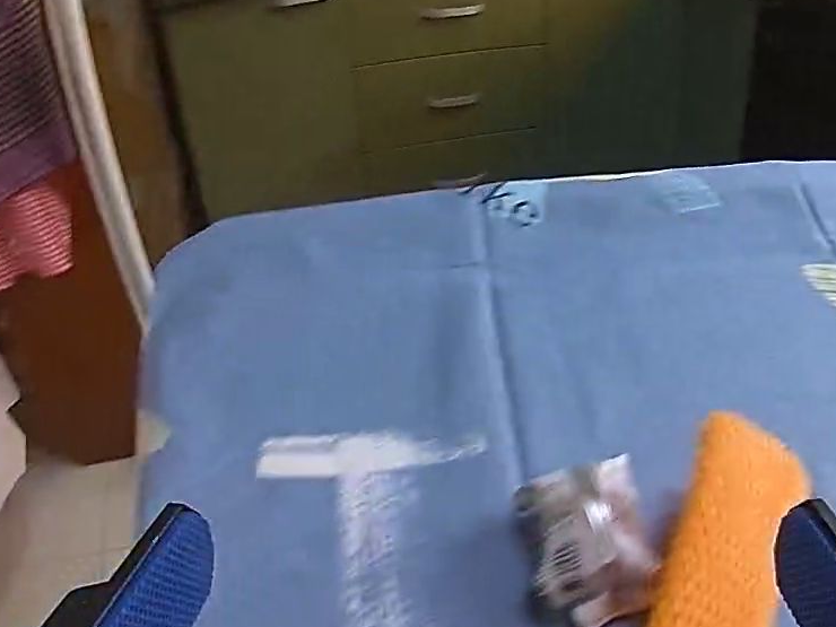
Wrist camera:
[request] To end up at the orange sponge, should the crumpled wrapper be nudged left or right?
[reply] Right
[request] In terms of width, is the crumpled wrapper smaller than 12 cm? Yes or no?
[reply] Yes
